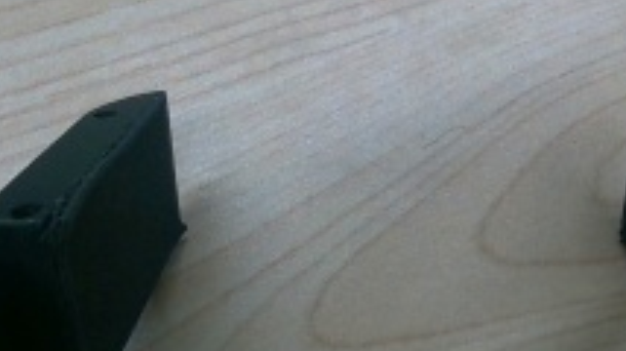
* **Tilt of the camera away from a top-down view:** 22 degrees
